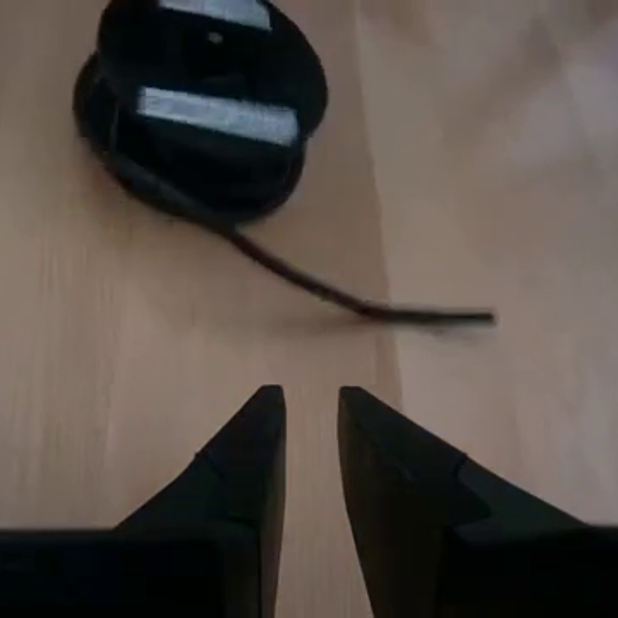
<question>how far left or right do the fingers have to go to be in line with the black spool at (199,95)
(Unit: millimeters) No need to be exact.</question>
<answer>27 millimeters left</answer>
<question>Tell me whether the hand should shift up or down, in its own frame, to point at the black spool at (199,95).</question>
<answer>Up</answer>
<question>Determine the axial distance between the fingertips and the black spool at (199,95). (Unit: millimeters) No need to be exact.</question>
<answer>Roughly 69 millimeters</answer>
